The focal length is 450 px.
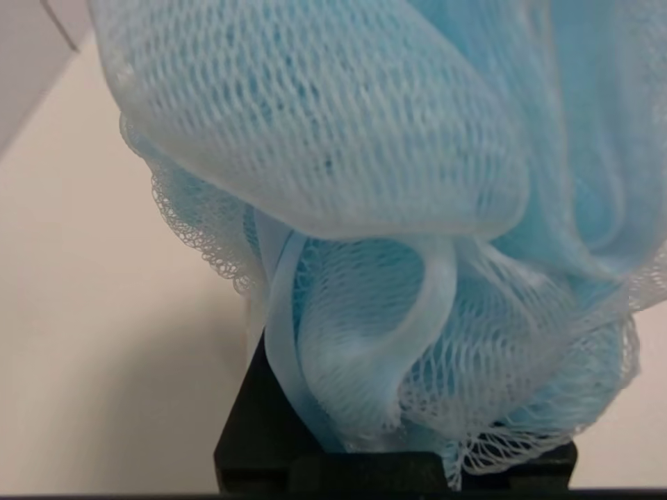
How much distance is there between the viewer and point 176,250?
33.0 centimetres

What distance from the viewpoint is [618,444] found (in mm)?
268

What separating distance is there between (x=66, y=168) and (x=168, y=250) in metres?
0.124

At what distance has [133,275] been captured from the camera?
1.061ft

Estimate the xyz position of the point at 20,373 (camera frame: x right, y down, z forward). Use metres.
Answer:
(-0.213, 0.084, 0.298)

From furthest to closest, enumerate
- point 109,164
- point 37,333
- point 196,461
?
point 109,164 → point 37,333 → point 196,461

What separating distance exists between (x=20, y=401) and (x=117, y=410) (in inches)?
2.68

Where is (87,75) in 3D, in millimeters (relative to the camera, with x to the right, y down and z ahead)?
(-226, -160, 402)

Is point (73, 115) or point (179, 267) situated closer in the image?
point (179, 267)

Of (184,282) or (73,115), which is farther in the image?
(73,115)

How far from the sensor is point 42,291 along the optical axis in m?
0.321

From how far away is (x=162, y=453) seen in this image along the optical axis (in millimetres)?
273

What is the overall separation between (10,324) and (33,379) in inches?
1.87

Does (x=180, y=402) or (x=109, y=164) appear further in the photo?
(x=109, y=164)

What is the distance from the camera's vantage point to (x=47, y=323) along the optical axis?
312 millimetres

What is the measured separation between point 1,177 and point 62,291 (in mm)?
125

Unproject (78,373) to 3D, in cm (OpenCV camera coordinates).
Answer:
(-17.2, 8.3, 29.6)

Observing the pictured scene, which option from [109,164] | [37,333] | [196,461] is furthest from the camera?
[109,164]

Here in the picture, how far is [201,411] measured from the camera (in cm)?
28.3

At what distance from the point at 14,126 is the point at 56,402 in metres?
0.233

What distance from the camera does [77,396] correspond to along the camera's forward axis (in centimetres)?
29.0

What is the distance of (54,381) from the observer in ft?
0.966

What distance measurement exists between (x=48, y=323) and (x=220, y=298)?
0.124m
